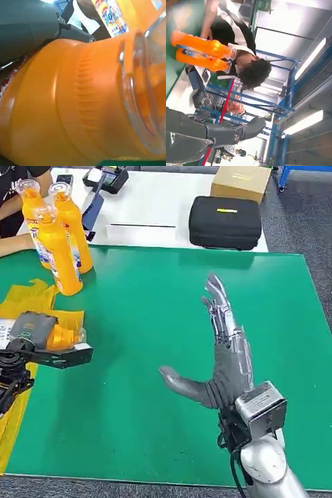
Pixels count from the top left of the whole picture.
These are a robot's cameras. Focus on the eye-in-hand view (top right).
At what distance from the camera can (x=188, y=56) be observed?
712mm

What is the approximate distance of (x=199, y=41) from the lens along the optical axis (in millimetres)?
636

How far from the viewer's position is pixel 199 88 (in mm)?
1156

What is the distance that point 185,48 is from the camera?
0.658 meters

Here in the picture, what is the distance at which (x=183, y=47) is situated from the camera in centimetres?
65.1

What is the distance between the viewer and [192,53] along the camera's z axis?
2.378 ft

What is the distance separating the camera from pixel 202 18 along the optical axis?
3.090 feet

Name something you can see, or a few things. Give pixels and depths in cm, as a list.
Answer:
- orange bottles [202, 51]: 65.6 cm

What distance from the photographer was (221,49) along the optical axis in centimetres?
67.6
